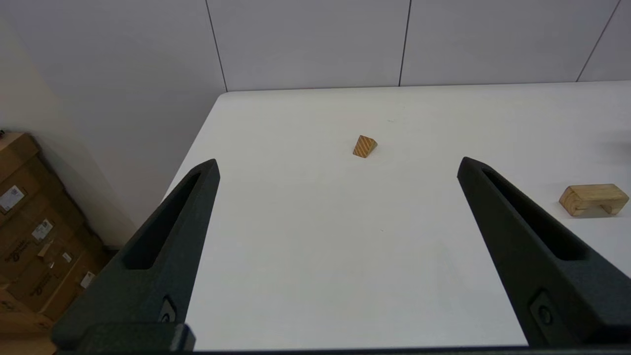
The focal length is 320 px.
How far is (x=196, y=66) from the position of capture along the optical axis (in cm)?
70.2

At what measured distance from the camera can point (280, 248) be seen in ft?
1.300

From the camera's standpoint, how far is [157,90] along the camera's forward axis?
741 millimetres

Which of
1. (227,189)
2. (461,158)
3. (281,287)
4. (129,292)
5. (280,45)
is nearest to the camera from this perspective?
(129,292)

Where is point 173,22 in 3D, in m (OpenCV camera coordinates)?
(-0.300, -0.326, 0.643)

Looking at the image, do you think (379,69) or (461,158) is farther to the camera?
(379,69)

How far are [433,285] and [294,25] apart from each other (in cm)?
55.7

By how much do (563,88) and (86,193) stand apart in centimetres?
139.3

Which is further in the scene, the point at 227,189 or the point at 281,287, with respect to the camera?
the point at 227,189

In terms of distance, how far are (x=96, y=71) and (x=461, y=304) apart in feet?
2.754

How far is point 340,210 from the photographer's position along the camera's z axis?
44.3 cm

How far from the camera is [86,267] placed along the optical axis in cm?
115.2

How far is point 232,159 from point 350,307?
0.319m

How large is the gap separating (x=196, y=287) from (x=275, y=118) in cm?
37.6

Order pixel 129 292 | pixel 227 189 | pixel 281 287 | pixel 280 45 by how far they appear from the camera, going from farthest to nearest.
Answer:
pixel 280 45, pixel 227 189, pixel 281 287, pixel 129 292

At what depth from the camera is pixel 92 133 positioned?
0.816 meters

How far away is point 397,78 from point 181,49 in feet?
1.573

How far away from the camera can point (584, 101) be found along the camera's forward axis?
2.173 ft

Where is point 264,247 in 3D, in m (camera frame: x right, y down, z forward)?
(-0.070, 0.082, 0.397)

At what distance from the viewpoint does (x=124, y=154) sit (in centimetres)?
86.1

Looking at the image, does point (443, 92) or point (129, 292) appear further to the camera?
point (443, 92)

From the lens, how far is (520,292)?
85mm

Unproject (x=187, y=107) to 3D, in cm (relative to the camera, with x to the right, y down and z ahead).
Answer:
(-32.3, -18.1, 77.1)
